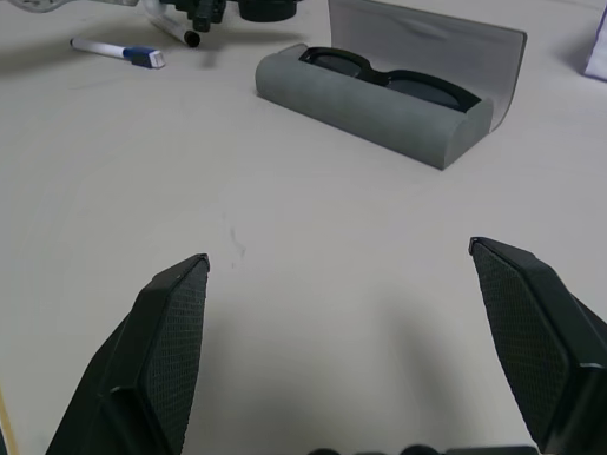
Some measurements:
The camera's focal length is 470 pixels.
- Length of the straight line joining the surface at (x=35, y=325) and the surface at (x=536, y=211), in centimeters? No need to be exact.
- Roughly 26 cm.
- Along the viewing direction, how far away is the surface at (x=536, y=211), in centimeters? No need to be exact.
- It's roughly 26 cm from the lens.
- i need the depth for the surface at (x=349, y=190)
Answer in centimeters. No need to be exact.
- That's 27 cm.
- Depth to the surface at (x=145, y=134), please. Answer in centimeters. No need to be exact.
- It's 31 cm away.
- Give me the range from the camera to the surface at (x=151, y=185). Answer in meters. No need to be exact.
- About 0.27 m from the camera.
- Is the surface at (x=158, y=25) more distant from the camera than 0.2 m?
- yes
